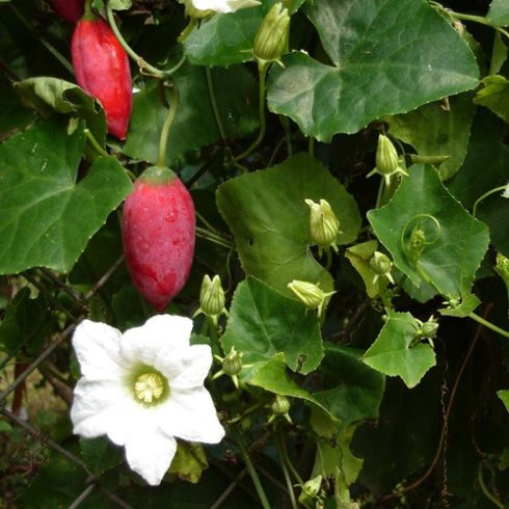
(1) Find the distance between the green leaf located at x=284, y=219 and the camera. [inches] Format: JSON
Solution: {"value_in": 20}
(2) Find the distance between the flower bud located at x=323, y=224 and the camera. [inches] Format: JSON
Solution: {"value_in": 19}
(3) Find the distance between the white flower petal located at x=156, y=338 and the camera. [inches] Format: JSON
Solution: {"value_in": 18}
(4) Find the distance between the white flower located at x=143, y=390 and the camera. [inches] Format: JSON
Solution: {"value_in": 18}
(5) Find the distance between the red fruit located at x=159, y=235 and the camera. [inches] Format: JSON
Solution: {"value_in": 19}
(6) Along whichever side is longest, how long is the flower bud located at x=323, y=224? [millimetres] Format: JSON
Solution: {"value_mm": 20}
